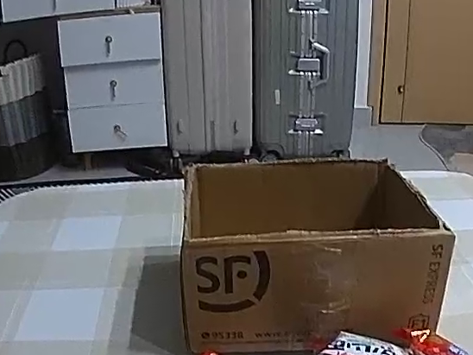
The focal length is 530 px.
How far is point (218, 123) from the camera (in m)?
2.28
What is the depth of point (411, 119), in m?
3.04
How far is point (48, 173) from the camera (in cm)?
235.6
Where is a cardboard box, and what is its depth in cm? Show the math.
Position in the image: (296, 253)
Edges: (181, 261), (453, 247)
Size in the image = sqrt((453 - 181)**2 + (261 - 247)**2) = 272 px
Actual size ~ 25.5 cm
Distance from the camera = focal length * actual size / size in the image = 530 * 25.5 / 272 = 49.7 cm
